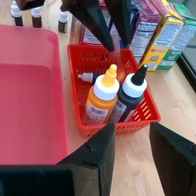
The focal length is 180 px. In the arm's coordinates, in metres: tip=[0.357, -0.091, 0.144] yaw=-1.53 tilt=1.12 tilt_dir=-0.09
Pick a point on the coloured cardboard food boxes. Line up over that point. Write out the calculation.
Coloured cardboard food boxes: pixel (163, 30)
Going straight down, the gripper lands at: (92, 192)
Gap right in the image ≈ 0.083 m
Gap up in the image ≈ 0.235 m
Image right, in the arm's axes = (cos(yaw), sin(yaw)) = (cos(-1.53), sin(-1.53)) = (0.041, -0.999)
Image up, in the arm's axes = (-sin(yaw), cos(yaw)) = (0.999, 0.041)
Move = gap right · image right + gap up · image up = 0.083 · (0.041, -0.999) + 0.235 · (0.999, 0.041) = (0.238, -0.073) m
New position = tip + move = (0.357, -0.091) + (0.238, -0.073) = (0.595, -0.164) m
Distance to move = √(0.238² + (-0.073)²) = 0.249 m
Lined up before the move (within 0.02 m)? 0.249 ≥ 0.02, so no
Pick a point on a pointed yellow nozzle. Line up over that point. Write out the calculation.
Pointed yellow nozzle: pixel (110, 76)
Going straight down, the gripper lands at: (92, 192)
Gap right in the image ≈ -0.008 m (as if seen from straight overhead; perspective puts the point's pixel right of the landing spot)
Gap up in the image ≈ 0.083 m
Image right, in the arm's axes = (cos(yaw), sin(yaw)) = (cos(-1.53), sin(-1.53)) = (0.041, -0.999)
Image up, in the arm's axes = (-sin(yaw), cos(yaw)) = (0.999, 0.041)
Move = gap right · image right + gap up · image up = -0.008 · (0.041, -0.999) + 0.083 · (0.999, 0.041) = (0.083, 0.011) m
New position = tip + move = (0.357, -0.091) + (0.083, 0.011) = (0.440, -0.080) m
Distance to move = √(0.083² + 0.011²) = 0.084 m
Lined up before the move (within 0.02 m)? 0.084 ≥ 0.02, so no
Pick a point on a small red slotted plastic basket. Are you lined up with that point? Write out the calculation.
Small red slotted plastic basket: pixel (142, 115)
Going straight down, the gripper lands at: (92, 192)
Gap right in the image ≈ 0.062 m
Gap up in the image ≈ 0.104 m
Image right, in the arm's axes = (cos(yaw), sin(yaw)) = (cos(-1.53), sin(-1.53)) = (0.041, -0.999)
Image up, in the arm's axes = (-sin(yaw), cos(yaw)) = (0.999, 0.041)
Move = gap right · image right + gap up · image up = 0.062 · (0.041, -0.999) + 0.104 · (0.999, 0.041) = (0.106, -0.058) m
New position = tip + move = (0.357, -0.091) + (0.106, -0.058) = (0.463, -0.149) m
Distance to move = √(0.106² + (-0.058)²) = 0.121 m
Lined up (within 0.02 m)? 0.121 ≥ 0.02, so no
